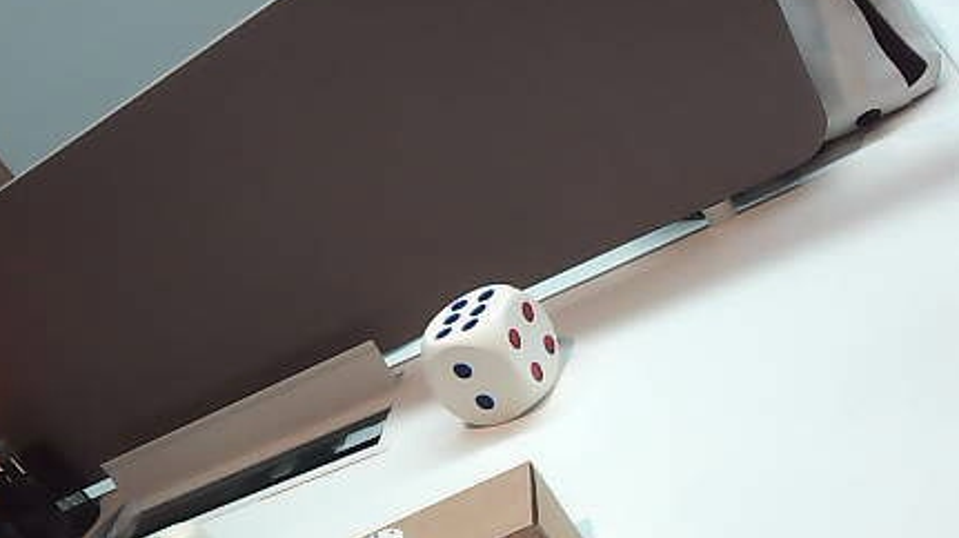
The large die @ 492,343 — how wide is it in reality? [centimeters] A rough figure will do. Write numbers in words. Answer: eleven centimetres
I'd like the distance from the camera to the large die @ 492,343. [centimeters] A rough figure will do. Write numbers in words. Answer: seventy-four centimetres
